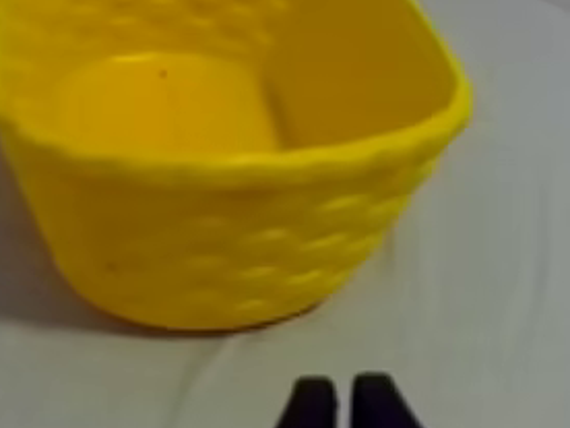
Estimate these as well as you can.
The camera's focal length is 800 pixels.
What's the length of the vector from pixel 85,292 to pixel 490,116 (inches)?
12.3 in

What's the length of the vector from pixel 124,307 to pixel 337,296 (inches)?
4.3 in

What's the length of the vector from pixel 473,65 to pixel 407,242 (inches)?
8.1 in

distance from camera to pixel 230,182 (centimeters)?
27.7 cm

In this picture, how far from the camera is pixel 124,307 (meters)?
0.336 m

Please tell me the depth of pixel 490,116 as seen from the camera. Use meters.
0.530 m

